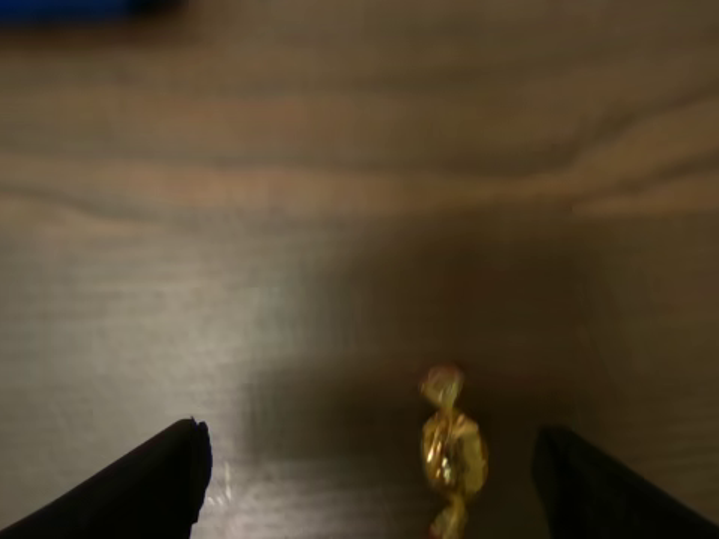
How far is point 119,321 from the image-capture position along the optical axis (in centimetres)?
16.5

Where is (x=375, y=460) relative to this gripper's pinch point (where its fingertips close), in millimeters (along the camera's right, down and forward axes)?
(1, 33, 65)

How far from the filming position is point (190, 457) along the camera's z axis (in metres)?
0.090

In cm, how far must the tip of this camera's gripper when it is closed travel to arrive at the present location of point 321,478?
7.7

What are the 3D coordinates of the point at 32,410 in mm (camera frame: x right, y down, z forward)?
(-106, 46, 162)

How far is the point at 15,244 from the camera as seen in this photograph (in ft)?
0.542

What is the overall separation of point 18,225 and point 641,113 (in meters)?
0.223

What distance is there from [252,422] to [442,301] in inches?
3.00

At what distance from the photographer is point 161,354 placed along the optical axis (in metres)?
0.165

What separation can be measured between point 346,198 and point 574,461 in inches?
4.46

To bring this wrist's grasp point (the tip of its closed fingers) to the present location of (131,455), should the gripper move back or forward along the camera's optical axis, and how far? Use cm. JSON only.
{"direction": "back", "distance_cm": 2.2}

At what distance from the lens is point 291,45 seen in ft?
0.573

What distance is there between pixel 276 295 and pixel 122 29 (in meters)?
0.107

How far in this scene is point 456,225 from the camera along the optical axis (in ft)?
0.565

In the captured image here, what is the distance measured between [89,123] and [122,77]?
0.064ft

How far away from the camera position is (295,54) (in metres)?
0.174

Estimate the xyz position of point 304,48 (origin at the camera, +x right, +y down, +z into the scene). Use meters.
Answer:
(-0.019, -0.078, 0.175)

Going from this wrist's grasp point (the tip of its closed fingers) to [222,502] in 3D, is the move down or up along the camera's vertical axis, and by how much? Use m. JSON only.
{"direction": "down", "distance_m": 0.045}

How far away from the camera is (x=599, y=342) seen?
0.560 feet

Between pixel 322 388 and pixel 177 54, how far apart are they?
0.126 meters

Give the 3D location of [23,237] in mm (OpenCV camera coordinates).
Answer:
(-111, -11, 166)

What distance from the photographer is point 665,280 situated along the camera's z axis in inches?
6.83
